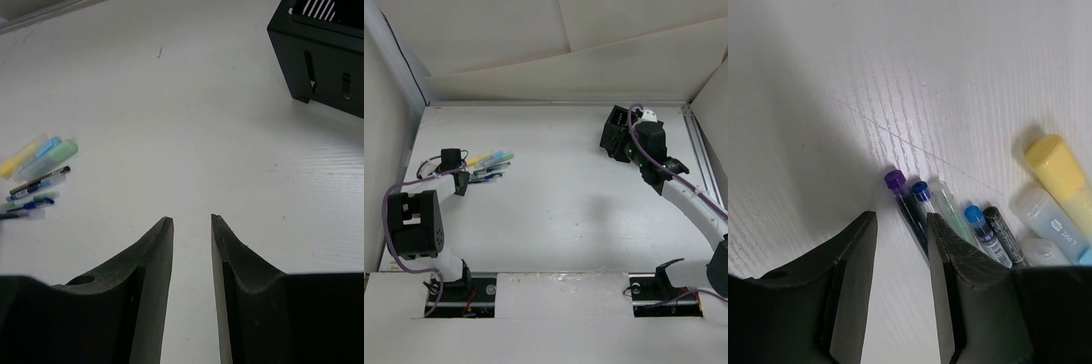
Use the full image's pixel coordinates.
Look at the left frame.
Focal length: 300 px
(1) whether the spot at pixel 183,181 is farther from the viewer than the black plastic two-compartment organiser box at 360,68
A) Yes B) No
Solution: A) Yes
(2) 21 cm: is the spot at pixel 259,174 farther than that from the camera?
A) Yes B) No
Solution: A) Yes
